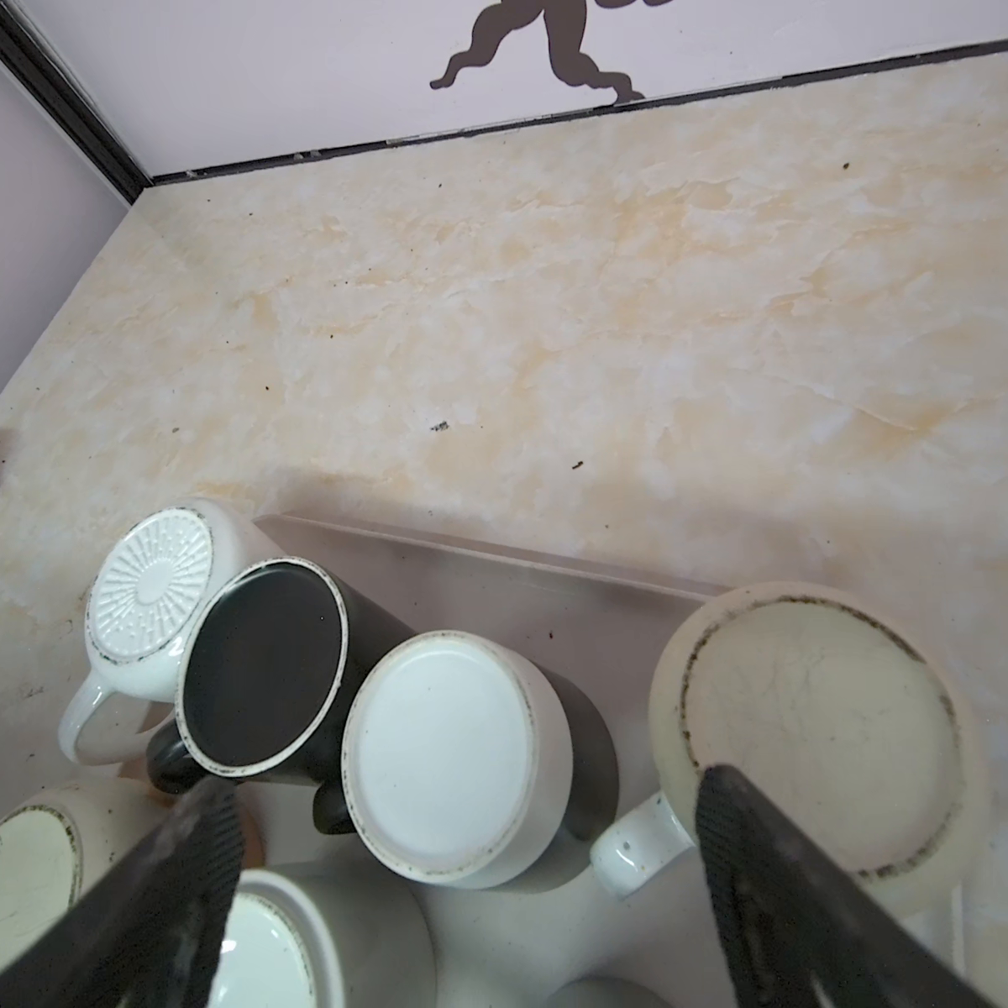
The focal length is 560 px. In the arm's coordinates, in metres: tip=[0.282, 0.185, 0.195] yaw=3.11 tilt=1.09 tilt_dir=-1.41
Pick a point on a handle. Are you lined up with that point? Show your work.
Handle: pixel (643, 842)
Going straight down, the gripper lands at: (580, 837)
Error right in the picture ≈ 0.019 m
Error up in the picture ≈ -0.001 m
Picture right, in the arm's axes = (cos(yaw), sin(yaw)) = (cos(3.11), sin(3.11)) = (-1.000, 0.032)
Picture up, in the arm's axes = (-sin(yaw), cos(yaw)) = (-0.032, -1.000)
Move = error right × picture right + error up × picture up = 0.019 × (-1.000, 0.032) + (-0.001) × (-0.032, -1.000) = (-0.019, 0.002) m
Goal = tip + move = (0.282, 0.185) + (-0.019, 0.002) = (0.263, 0.187) m
Distance to move = √((-0.019)² + 0.002²) = 0.019 m
Lined up (within 0.02 m)? 0.019 < 0.02, so yes
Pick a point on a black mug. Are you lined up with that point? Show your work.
Black mug: pixel (290, 642)
Going straight down, the gripper lands at: (580, 837)
Error right in the picture ≈ -0.101 m
Error up in the picture ≈ 0.064 m
Picture right, in the arm's axes = (cos(yaw), sin(yaw)) = (cos(3.11), sin(3.11)) = (-1.000, 0.032)
Picture up, in the arm's axes = (-sin(yaw), cos(yaw)) = (-0.032, -1.000)
Move = error right × picture right + error up × picture up = -0.101 × (-1.000, 0.032) + 0.064 × (-0.032, -1.000) = (0.099, -0.067) m
Goal = tip + move = (0.282, 0.185) + (0.099, -0.067) = (0.381, 0.118) m
Distance to move = √(0.099² + (-0.067)²) = 0.120 m
Lined up (within 0.02 m)? 0.120 ≥ 0.02, so no
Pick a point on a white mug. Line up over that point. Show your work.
White mug: pixel (189, 548)
Going straight down, the gripper lands at: (580, 837)
Error right in the picture ≈ -0.172 m
Error up in the picture ≈ 0.118 m
Picture right, in the arm's axes = (cos(yaw), sin(yaw)) = (cos(3.11), sin(3.11)) = (-1.000, 0.032)
Picture up, in the arm's axes = (-sin(yaw), cos(yaw)) = (-0.032, -1.000)
Move = error right × picture right + error up × picture up = -0.172 × (-1.000, 0.032) + 0.118 × (-0.032, -1.000) = (0.168, -0.124) m
Goal = tip + move = (0.282, 0.185) + (0.168, -0.124) = (0.450, 0.061) m
Distance to move = √(0.168² + (-0.124)²) = 0.209 m
Lined up already (within 0.02 m)? 0.209 ≥ 0.02, so no
